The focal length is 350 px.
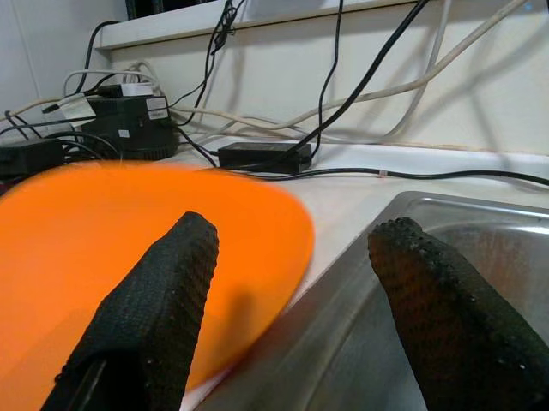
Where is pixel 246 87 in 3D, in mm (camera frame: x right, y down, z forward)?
(-45, -182, 549)

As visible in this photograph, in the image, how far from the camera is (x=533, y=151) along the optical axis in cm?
37.7

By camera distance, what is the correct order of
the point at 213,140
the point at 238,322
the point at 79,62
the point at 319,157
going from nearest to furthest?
the point at 238,322
the point at 319,157
the point at 213,140
the point at 79,62

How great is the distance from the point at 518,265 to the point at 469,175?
0.135m

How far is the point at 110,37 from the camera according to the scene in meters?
0.682

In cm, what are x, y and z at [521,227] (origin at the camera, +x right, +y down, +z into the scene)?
(22.0, 2.4, 30.2)

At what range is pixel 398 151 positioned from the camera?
447 mm

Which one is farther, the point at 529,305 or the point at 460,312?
the point at 529,305

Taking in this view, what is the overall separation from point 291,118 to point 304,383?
41.0 cm

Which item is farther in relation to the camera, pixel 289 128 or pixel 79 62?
pixel 79 62

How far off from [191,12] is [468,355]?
23.80 inches

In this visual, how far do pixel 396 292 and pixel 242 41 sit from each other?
1.717 ft

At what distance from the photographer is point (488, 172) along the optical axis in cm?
38.8

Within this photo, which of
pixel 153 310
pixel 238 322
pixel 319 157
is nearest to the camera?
pixel 153 310

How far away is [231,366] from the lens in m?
0.166

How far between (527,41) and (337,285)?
33.0cm

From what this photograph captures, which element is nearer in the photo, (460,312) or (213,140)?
(460,312)

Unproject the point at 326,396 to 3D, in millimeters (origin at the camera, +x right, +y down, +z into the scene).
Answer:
(25, 95, 165)

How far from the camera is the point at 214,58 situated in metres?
0.573

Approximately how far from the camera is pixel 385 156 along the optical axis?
45.4 cm

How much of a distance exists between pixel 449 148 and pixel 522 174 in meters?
0.083

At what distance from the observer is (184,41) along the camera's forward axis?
59.8cm

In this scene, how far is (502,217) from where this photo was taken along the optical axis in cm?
31.4
